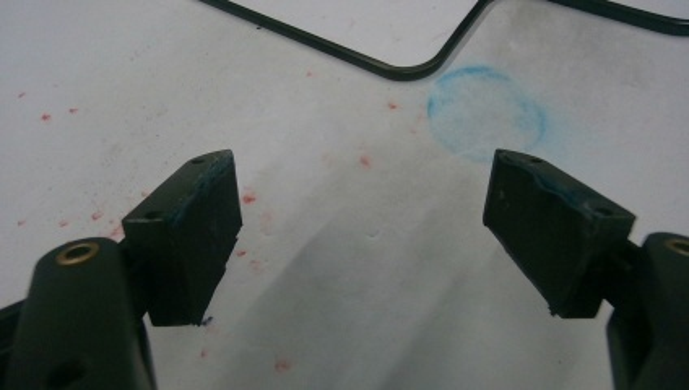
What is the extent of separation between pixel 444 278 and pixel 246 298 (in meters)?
0.064

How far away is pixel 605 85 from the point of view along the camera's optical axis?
0.141 metres

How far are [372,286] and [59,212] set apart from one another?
0.123m

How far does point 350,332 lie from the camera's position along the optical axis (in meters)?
0.107

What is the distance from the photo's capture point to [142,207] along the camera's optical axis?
0.074 meters

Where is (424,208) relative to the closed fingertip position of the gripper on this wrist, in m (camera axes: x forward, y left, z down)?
(0.016, -0.023, 0.009)

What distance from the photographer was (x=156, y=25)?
0.184m

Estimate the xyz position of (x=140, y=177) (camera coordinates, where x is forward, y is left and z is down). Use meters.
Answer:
(0.139, 0.081, -0.007)

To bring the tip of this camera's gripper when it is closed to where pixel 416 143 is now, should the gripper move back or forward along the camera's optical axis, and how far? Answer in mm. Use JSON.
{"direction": "forward", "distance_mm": 28}

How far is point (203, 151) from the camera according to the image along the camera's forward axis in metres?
0.143

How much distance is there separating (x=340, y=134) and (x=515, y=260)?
7.9 centimetres

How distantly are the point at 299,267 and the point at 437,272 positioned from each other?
45 mm

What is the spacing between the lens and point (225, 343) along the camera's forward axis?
10.8cm

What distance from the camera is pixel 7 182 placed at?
14.3 centimetres

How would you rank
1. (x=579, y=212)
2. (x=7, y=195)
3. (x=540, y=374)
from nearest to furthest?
1. (x=579, y=212)
2. (x=540, y=374)
3. (x=7, y=195)

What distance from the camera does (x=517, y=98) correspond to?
0.466ft

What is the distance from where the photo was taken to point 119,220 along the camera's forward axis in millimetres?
131

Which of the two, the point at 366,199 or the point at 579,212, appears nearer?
the point at 579,212

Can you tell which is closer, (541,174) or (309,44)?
(541,174)

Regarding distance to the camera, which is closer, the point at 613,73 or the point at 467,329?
the point at 467,329

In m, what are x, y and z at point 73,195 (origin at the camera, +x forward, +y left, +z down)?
(0.138, 0.107, 0.000)

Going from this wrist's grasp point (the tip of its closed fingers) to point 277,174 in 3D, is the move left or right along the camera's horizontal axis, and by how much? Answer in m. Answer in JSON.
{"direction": "left", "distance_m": 0.030}

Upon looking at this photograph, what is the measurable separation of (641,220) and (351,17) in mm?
143

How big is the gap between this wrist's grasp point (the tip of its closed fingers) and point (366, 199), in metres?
0.020

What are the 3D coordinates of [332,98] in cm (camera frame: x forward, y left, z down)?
(15.0, 0.5, -4.1)

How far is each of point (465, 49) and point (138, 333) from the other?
15.9cm

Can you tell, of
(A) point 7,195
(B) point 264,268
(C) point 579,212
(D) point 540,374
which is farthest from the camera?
(A) point 7,195
